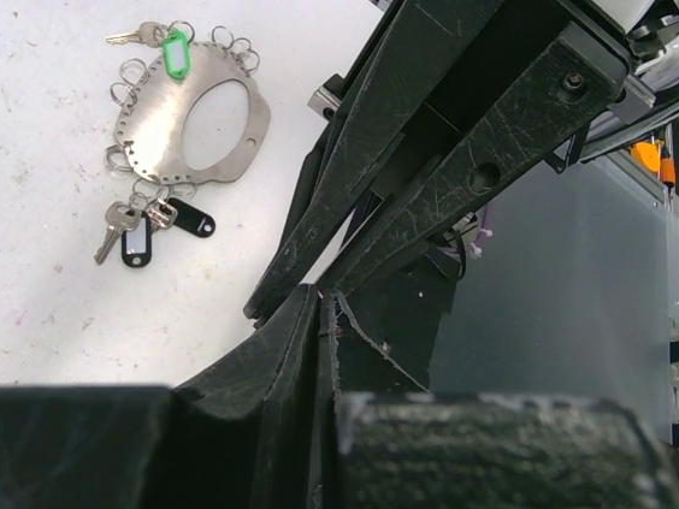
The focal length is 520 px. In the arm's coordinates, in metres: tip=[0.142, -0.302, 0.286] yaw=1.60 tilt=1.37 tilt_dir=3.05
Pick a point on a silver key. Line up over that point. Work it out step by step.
Silver key: at (122, 218)
Where the gripper would land: (137, 407)
Offset right in the picture: about -0.037 m
Offset up in the picture: about 0.138 m
Picture right, in the arm's axes = (cos(yaw), sin(yaw)) = (cos(1.60), sin(1.60)) = (-0.029, 1.000)
Picture up, in the arm's axes = (-sin(yaw), cos(yaw)) = (-1.000, -0.029)
Move = offset right * picture right + offset up * picture up = -0.037 * (-0.029, 1.000) + 0.138 * (-1.000, -0.029) = (-0.137, -0.041) m
Target = tip + move = (0.142, -0.302) + (-0.137, -0.041) = (0.005, -0.343) m
Distance to move = sqrt((-0.137)^2 + (-0.041)^2) = 0.143 m
Lined up already (within 0.02 m)? 0.143 >= 0.02, so no
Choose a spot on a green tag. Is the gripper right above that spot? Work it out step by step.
Green tag: at (176, 43)
Where the gripper would land: (137, 407)
Offset right in the picture: about -0.025 m (measured in the arm's xy plane; from this camera angle, the point appears right of the landing spot)
Offset up in the picture: about 0.316 m
Picture right, in the arm's axes = (cos(yaw), sin(yaw)) = (cos(1.60), sin(1.60)) = (-0.029, 1.000)
Picture up, in the arm's axes = (-sin(yaw), cos(yaw)) = (-1.000, -0.029)
Move = offset right * picture right + offset up * picture up = -0.025 * (-0.029, 1.000) + 0.316 * (-1.000, -0.029) = (-0.315, -0.034) m
Target = tip + move = (0.142, -0.302) + (-0.315, -0.034) = (-0.173, -0.336) m
Distance to move = sqrt((-0.315)^2 + (-0.034)^2) = 0.317 m
Lined up (within 0.02 m)? 0.317 >= 0.02, so no
